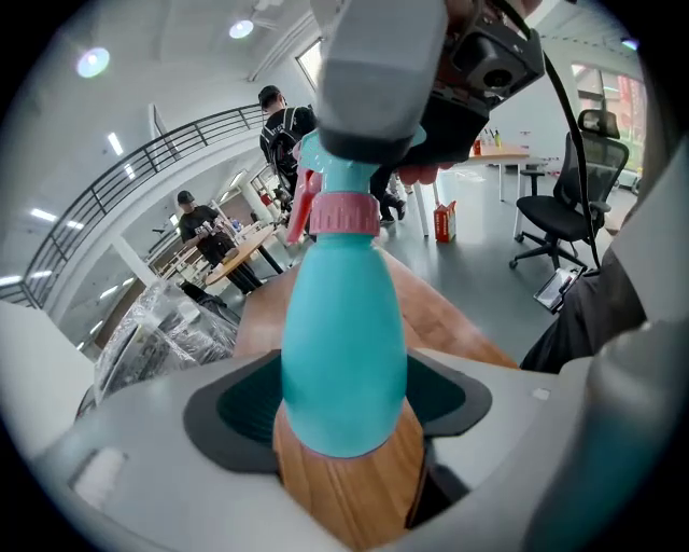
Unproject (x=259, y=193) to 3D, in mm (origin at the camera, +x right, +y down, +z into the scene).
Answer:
(-2725, -2533, 4642)

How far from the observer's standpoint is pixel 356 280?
0.199 ft

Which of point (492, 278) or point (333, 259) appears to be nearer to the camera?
point (333, 259)

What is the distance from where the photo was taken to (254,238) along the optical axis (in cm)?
167.2

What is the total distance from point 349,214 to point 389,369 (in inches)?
2.51

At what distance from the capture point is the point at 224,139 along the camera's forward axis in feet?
8.045

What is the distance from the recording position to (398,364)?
64mm

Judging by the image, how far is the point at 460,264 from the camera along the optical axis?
1146 mm

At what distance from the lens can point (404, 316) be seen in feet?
1.016

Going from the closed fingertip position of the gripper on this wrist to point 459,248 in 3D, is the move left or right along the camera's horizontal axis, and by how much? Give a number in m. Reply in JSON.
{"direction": "right", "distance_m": 1.012}

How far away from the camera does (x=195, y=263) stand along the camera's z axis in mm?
2831

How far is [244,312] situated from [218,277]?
1.006m

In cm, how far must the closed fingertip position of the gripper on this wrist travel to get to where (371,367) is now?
5.5

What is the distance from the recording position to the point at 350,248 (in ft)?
0.201

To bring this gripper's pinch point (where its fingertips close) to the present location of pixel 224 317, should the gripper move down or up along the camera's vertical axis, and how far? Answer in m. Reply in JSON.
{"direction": "down", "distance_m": 0.345}

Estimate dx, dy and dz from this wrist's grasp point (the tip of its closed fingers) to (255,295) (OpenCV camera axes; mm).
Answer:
(-393, 53, 545)

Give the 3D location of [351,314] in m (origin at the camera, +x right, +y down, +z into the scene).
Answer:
(0.003, 0.016, 0.059)

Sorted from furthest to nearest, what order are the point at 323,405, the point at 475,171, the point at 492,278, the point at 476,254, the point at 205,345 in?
the point at 475,171 > the point at 476,254 > the point at 492,278 > the point at 205,345 > the point at 323,405

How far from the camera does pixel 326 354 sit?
2.27 inches

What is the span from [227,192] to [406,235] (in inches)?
211.92

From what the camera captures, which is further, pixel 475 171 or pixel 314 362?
pixel 475 171

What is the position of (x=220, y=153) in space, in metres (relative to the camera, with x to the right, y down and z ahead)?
(-2.654, -2.530, 2.516)

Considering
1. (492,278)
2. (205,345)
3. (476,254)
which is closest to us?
(205,345)

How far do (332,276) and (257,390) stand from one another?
0.057 metres

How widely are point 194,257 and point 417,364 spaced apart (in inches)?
173.39

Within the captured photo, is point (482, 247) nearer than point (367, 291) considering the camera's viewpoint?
No

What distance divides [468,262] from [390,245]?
2.729ft
